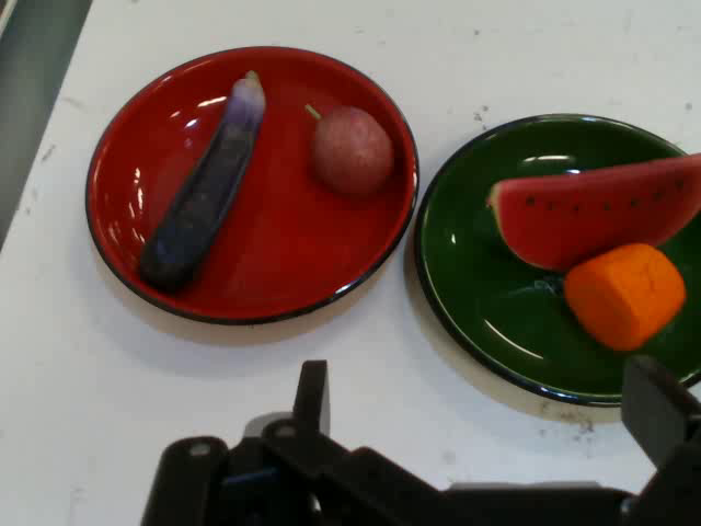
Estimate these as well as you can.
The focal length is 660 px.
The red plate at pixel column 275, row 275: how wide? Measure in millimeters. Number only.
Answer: 239
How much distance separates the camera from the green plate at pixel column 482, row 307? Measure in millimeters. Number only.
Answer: 453
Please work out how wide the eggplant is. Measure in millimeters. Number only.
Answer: 36
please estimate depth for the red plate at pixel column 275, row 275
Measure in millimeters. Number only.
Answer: 480
